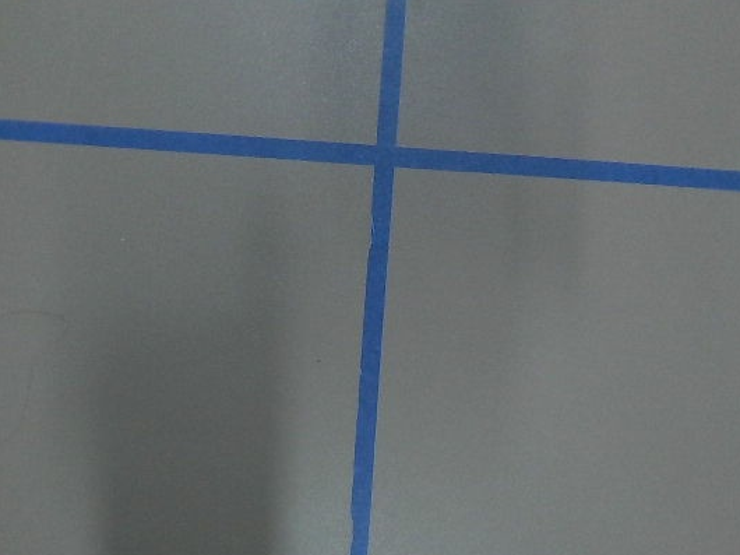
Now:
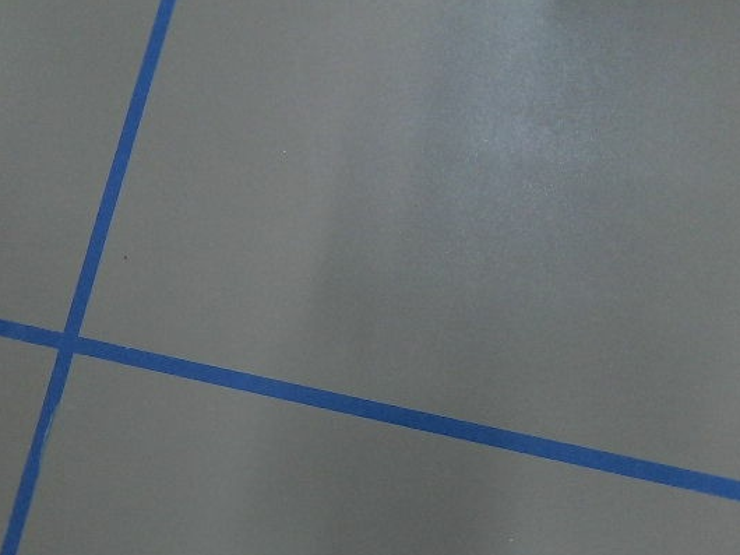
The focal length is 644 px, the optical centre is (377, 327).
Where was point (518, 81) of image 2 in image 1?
out of view
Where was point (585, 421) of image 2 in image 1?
[186, 104]
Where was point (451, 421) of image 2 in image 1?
[45, 125]
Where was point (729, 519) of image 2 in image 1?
[338, 182]
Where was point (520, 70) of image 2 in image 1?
out of view
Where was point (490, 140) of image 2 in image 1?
out of view
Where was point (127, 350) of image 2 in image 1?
out of view
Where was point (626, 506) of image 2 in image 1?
[236, 186]
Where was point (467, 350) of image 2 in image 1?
[51, 45]
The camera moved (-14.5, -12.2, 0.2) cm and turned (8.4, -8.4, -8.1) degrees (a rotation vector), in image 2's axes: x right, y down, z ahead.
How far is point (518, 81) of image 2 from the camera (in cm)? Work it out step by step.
Match in image 1: out of view, so can't triangulate
Estimated depth ~ 37.5 cm
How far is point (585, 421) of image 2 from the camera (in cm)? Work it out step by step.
Match in image 1: (186, 104)
Lens distortion: small
Without the rotation = (186, 104) rotated by (-8.4, 8.4, 8.1) degrees = (315, 194)
Shift in x = 315 - 585 = -270 px
Pixels from centre = 315 - 377 = -62 px
Depth = (focal length * move right - pixels from centre * move ahead) / shift = (644 * (-14.5) - (-62) * 0.2) / (-270) = (-9338 - (-12.4)) / (-270) = -9325.6 / (-270) = 34.5 cm
